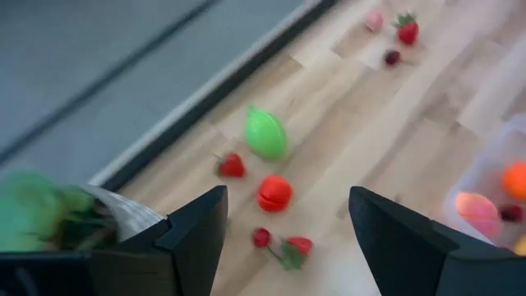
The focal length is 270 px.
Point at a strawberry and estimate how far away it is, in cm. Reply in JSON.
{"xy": [231, 168], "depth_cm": 34.1}
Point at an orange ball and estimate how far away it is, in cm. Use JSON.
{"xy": [274, 192], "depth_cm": 31.1}
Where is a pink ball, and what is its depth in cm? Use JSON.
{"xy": [373, 17], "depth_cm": 43.6}
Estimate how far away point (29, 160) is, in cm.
134.3
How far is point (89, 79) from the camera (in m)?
1.523
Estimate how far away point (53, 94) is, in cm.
149.6
